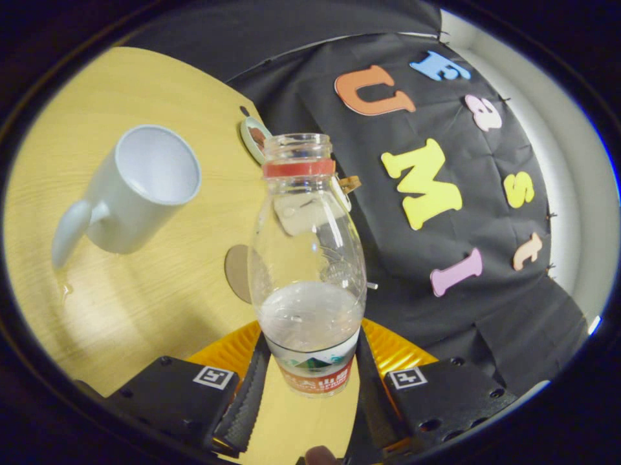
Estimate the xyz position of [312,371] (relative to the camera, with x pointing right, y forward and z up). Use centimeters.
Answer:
(0.1, 9.7, -9.1)

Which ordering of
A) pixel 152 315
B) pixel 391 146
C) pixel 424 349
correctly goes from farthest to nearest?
pixel 424 349
pixel 391 146
pixel 152 315

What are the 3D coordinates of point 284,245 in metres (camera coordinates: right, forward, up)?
(-0.011, 0.087, -0.006)

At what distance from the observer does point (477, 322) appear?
776 mm

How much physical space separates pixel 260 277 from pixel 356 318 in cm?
5.3

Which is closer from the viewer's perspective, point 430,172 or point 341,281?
point 341,281

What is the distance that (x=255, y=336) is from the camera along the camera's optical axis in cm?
11.2

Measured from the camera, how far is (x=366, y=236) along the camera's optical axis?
0.802 meters

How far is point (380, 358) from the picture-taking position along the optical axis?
0.085 m

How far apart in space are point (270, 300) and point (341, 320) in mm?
36

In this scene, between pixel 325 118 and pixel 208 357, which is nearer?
pixel 208 357

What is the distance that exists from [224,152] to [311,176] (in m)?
0.421

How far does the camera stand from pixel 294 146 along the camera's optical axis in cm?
8.2

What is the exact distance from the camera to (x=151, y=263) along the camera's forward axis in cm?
17.4

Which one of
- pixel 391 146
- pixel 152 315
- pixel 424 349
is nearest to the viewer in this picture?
pixel 152 315

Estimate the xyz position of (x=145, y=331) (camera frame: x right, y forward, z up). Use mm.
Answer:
(-149, 126, -100)

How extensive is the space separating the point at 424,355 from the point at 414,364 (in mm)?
11

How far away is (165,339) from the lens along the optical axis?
0.458ft

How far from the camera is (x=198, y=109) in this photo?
39.6cm

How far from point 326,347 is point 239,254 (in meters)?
0.244

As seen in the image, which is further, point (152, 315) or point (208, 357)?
point (152, 315)

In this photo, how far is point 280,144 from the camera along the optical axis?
83mm

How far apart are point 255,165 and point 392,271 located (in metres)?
0.684
